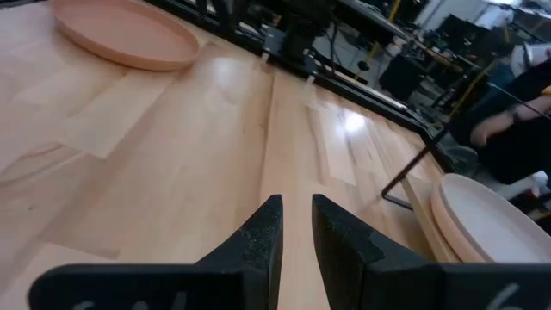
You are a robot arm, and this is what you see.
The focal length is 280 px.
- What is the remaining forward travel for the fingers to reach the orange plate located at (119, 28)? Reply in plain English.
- Only counting the approach direction, the orange plate located at (119, 28) is forward of the fingertip plane by 34.5 centimetres.
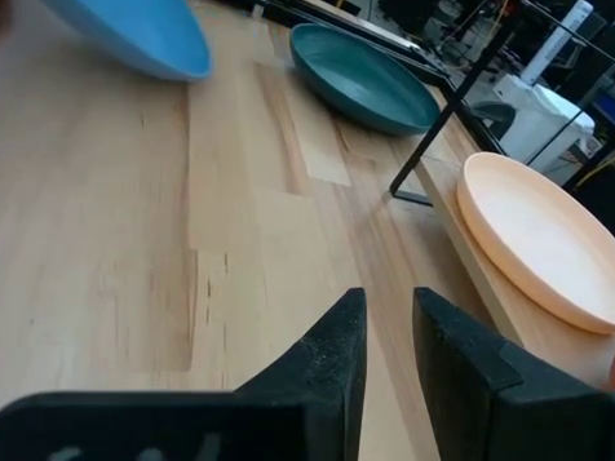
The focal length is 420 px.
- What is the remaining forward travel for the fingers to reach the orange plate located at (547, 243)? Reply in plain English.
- Only counting the approach direction, the orange plate located at (547, 243) is forward of the fingertip plane by 22.4 centimetres.
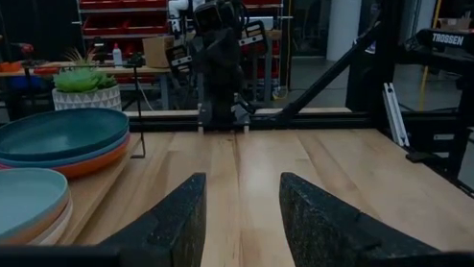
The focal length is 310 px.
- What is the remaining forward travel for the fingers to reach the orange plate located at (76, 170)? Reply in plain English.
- Only counting the approach direction, the orange plate located at (76, 170) is forward of the fingertip plane by 27.2 centimetres.
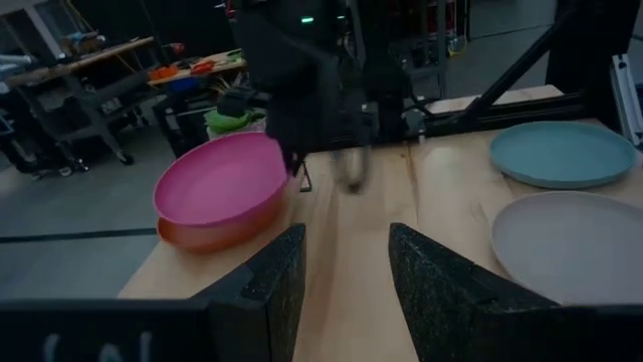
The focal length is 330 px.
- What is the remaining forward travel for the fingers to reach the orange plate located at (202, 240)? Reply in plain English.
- Only counting the approach direction, the orange plate located at (202, 240) is forward of the fingertip plane by 27.8 centimetres.
